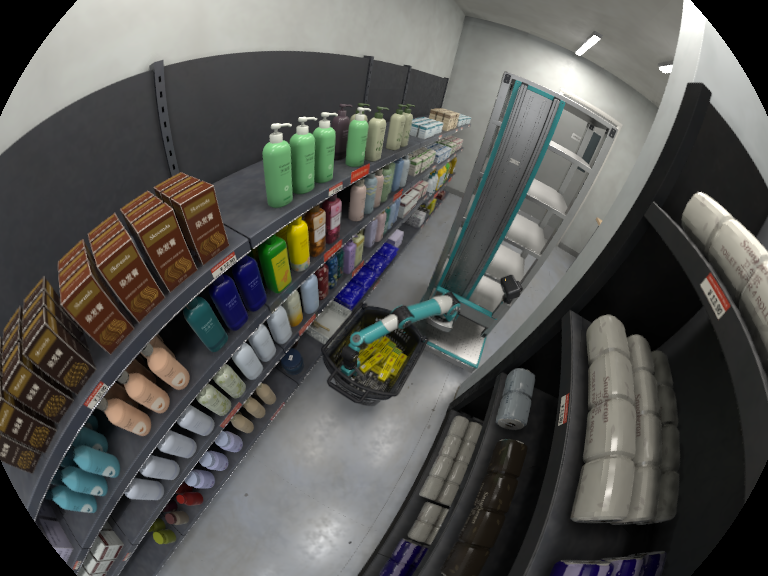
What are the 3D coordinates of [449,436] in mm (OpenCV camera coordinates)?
(352, 798, 1172)

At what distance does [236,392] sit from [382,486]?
3.060 ft

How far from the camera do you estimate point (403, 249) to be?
220.9cm

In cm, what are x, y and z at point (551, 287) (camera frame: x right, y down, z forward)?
(189.1, -0.6, 243.4)

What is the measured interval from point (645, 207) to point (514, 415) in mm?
737

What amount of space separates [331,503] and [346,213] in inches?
59.49

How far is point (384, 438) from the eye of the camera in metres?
1.279

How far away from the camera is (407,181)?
153.2 centimetres

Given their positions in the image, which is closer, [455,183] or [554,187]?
[554,187]

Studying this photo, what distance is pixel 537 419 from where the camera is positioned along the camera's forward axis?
2.613ft

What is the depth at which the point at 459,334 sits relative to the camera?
1675 mm

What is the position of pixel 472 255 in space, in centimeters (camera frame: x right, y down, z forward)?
(48.5, -17.8, 132.6)

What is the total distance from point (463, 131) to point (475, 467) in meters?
3.510

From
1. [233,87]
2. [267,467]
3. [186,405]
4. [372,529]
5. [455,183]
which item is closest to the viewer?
[186,405]

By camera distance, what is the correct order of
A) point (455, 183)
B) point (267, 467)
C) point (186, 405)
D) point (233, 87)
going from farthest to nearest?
point (455, 183)
point (267, 467)
point (233, 87)
point (186, 405)

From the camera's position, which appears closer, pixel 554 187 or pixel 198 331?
pixel 198 331

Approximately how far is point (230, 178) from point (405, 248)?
1.688 m

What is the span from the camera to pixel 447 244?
136.4 centimetres

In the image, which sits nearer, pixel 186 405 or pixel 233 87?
pixel 186 405

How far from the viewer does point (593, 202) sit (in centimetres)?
244.2

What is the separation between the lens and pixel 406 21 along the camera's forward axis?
110.1cm

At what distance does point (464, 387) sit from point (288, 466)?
1.138 m

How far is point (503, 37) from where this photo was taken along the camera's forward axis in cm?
169.4
